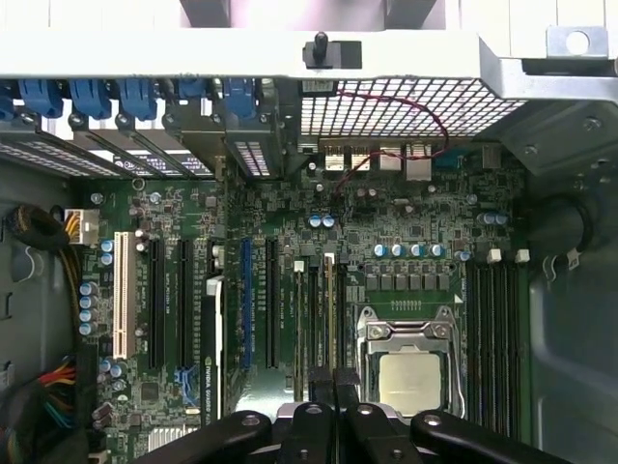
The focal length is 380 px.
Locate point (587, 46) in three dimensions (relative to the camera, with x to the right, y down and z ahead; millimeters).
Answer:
(108, -74, 146)

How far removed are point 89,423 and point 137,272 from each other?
4.16 inches

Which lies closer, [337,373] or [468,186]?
[337,373]

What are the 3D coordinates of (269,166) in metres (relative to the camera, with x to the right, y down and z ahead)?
(-0.023, -0.044, 0.236)

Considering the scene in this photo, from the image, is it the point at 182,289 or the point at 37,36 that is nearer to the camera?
the point at 37,36

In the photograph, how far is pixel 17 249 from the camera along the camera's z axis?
0.711 ft

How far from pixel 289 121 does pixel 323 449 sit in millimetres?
172

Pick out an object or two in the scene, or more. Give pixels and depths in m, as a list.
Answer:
- CPU socket (407, 372): 0.265 m

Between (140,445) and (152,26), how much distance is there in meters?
0.313

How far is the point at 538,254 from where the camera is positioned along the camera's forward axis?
0.886 ft

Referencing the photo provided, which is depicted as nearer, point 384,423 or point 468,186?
point 384,423

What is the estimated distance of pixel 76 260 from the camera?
26.2 cm

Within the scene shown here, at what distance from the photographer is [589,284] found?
0.733ft

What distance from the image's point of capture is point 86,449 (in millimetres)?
239

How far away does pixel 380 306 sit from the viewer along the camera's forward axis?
0.900 ft

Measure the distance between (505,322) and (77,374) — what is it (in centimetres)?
29.3

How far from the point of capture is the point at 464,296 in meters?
0.276

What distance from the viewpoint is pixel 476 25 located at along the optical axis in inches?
11.99
